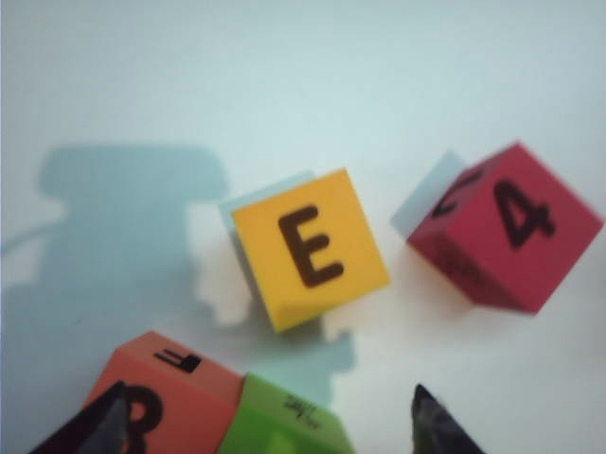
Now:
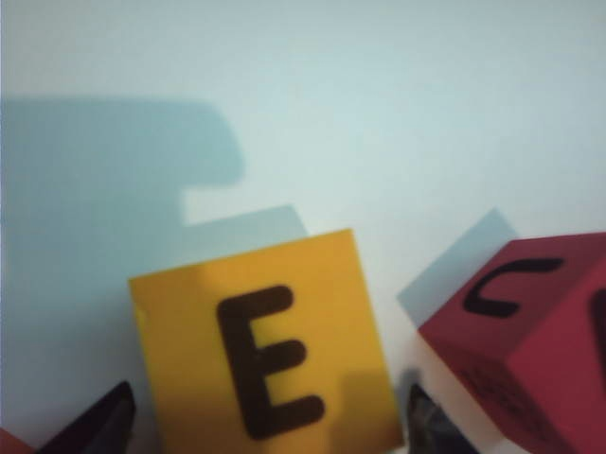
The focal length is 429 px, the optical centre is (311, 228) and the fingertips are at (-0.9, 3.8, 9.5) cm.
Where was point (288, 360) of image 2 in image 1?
[320, 245]
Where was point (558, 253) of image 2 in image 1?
[482, 167]
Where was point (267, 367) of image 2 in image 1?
[309, 249]
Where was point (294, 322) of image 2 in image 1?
[321, 224]
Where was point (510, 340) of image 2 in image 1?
[449, 220]
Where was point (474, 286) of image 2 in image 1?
[439, 203]
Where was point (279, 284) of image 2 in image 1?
[309, 204]
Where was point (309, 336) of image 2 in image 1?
[330, 231]
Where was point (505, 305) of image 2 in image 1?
[451, 206]
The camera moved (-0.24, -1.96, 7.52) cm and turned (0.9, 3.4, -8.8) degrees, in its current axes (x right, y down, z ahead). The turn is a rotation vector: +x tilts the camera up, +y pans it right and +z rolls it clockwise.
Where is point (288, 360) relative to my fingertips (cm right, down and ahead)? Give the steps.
Match in image 1: (320, 245)
Lens distortion: small
With the camera's turn undone = (320, 245) rotated by (-0.9, -3.4, 8.8) degrees = (291, 251)
Disparity in y = 251 - 360 = -109 px
Pixels from centre = 251 - 228 = 23 px
Depth = (focal length * move down - pixels from centre * move ahead) / disparity = (429 * (-1.96) - 23 * 7.52) / (-109) = (-840.84 - 172.96) / (-109) = -1013.8 / (-109) = 9.3 cm
Right of the camera = (x - centre x) * depth / focal length = (288 - 311) * 9.3 / 429 = -0.5 cm
Down from the camera = (y - centre y) * depth / focal length = (360 - 228) * 9.3 / 429 = 2.9 cm
Offset = (right, down, depth) - fingertips = (-0.5, 2.9, 9.3) - (-0.9, 3.8, 9.5) = (0.4, -0.9, -0.2) cm
If I closed now, would that point be between the fingertips? yes
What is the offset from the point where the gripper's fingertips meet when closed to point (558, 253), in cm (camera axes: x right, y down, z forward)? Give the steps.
Match in image 1: (482, 167)
Lens distortion: small
With the camera's turn undone = (482, 167) rotated by (-0.9, -3.4, 8.8) degrees = (460, 199)
Disparity in x = 460 - 558 = -98 px
Pixels from centre = 460 - 311 = 149 px
Depth = (focal length * move right - pixels from centre * move ahead) / disparity = (429 * (-0.24) - 149 * 7.52) / (-98) = (-102.96 - 1120.48) / (-98) = -1223.44 / (-98) = 12.5 cm
Right of the camera = (x - centre x) * depth / focal length = (558 - 311) * 12.5 / 429 = 7.2 cm
Down from the camera = (y - centre y) * depth / focal length = (253 - 228) * 12.5 / 429 = 0.7 cm
Offset = (right, down, depth) - fingertips = (7.2, 0.7, 12.5) - (-0.9, 3.8, 9.5) = (8.1, -3.1, 3.0) cm
If I closed now, would that point be between the fingertips? no
